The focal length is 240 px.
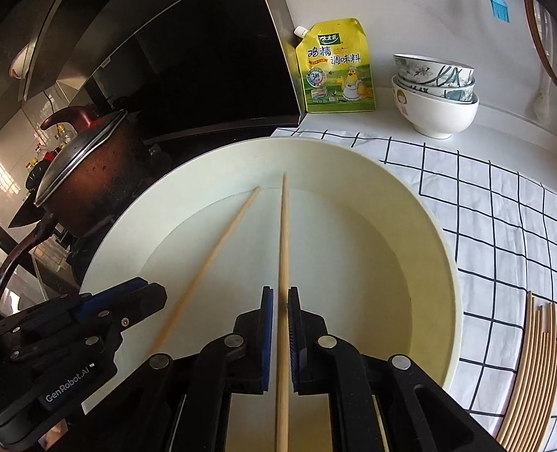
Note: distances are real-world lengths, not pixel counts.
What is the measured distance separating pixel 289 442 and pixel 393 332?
0.101 m

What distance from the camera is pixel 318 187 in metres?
0.215

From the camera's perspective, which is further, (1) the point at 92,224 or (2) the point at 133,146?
(2) the point at 133,146

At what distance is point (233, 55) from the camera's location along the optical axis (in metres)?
0.313

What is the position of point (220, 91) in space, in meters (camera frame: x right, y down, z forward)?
(-0.108, -0.255, 0.383)

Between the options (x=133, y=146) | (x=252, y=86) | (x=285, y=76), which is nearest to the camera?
(x=133, y=146)

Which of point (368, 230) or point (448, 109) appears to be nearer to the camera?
point (368, 230)

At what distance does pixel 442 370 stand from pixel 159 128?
66.5 cm

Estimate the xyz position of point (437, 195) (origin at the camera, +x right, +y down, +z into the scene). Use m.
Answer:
(0.172, -0.036, 0.213)

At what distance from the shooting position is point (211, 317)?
0.171 m

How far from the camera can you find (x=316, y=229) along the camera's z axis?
0.199 meters

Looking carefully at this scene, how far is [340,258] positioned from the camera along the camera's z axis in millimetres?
177

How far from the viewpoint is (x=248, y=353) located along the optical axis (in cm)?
7.2

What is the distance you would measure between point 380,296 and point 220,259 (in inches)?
5.38

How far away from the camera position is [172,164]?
1.041 feet

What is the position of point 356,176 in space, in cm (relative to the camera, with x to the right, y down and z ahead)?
(6.1, -3.9, 17.6)

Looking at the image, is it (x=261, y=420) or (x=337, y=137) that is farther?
(x=337, y=137)

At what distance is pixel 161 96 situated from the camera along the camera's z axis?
1.408 ft

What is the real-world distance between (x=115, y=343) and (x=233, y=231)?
0.497 feet

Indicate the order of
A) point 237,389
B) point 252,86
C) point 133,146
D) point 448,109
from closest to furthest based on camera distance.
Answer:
point 237,389
point 448,109
point 133,146
point 252,86

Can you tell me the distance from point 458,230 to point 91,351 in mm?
286

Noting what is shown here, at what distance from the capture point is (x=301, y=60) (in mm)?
336

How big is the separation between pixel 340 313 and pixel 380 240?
67mm
